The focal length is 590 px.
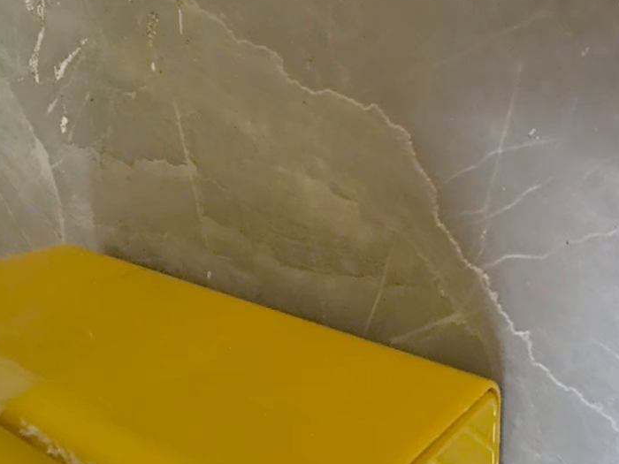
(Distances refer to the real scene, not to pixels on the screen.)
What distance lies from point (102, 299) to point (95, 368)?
0.05m

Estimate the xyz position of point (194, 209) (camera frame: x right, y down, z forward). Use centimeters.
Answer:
(-3.8, -0.8, 24.0)

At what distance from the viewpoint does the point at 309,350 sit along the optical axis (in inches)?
7.18

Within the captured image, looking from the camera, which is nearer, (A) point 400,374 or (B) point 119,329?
(A) point 400,374

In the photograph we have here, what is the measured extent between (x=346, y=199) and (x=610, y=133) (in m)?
0.08

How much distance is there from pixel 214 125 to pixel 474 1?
0.355 ft

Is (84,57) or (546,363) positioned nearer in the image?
(546,363)

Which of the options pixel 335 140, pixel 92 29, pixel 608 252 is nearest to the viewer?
pixel 608 252

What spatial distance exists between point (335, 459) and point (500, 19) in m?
0.10

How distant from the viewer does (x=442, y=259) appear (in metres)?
0.17

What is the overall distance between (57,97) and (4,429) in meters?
0.15

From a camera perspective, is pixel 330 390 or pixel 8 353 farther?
pixel 8 353

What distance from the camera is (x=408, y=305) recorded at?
0.18 m

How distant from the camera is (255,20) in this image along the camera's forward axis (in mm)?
196

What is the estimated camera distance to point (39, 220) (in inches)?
12.72

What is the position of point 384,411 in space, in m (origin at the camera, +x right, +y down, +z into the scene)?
(0.020, 0.041, 0.150)

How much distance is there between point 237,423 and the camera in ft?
0.50

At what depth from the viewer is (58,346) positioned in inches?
7.78

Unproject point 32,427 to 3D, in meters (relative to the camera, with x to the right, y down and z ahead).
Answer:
(-0.060, 0.041, 0.166)

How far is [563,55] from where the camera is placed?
0.13m

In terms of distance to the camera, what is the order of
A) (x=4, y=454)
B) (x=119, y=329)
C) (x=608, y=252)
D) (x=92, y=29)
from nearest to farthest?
(x=608, y=252) → (x=4, y=454) → (x=119, y=329) → (x=92, y=29)

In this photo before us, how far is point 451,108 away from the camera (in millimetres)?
152

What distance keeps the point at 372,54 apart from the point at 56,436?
114mm
